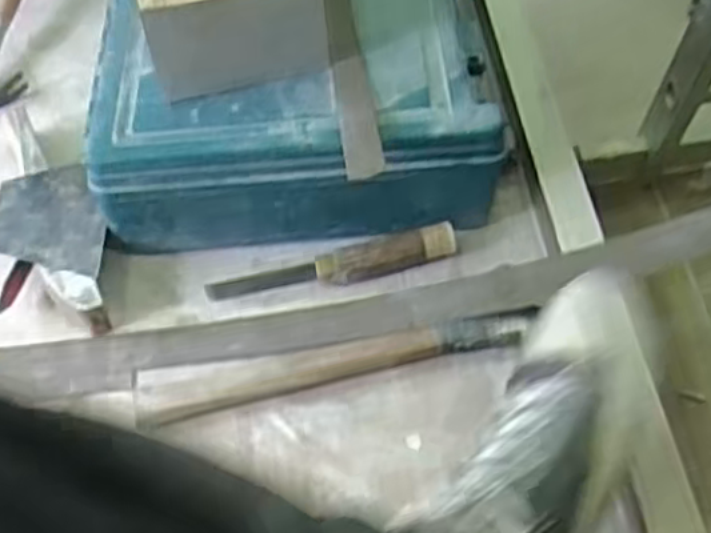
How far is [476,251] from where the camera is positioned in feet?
2.58

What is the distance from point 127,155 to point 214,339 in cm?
16.3

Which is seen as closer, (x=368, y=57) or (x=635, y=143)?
(x=368, y=57)

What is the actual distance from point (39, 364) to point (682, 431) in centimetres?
72.7

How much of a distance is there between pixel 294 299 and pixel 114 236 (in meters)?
0.16

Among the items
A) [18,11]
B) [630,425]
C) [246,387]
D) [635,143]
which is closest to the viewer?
[630,425]

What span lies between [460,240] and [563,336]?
0.870ft

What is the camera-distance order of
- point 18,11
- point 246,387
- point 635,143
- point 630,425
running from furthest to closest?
point 635,143, point 18,11, point 246,387, point 630,425

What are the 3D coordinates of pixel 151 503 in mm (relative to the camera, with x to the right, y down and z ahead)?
(-66, 77, 296)

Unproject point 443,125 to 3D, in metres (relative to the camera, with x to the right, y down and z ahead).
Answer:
(0.068, -0.108, 0.711)

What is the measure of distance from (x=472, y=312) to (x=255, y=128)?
0.22m

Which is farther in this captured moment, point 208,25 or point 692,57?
point 692,57

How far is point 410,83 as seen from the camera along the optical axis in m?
0.75

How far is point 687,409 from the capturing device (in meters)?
1.08

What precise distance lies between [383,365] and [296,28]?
275 mm

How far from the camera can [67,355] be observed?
2.419 feet

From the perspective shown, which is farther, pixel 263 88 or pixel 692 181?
pixel 692 181

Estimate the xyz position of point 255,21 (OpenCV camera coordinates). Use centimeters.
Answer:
(-7.8, -19.1, 71.7)

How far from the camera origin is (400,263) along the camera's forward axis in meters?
0.77

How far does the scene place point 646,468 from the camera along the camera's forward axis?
1.977ft

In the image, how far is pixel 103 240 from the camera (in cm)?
76.7

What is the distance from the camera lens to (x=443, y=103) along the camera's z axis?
73.1cm

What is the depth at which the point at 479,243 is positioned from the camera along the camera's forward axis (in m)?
0.80
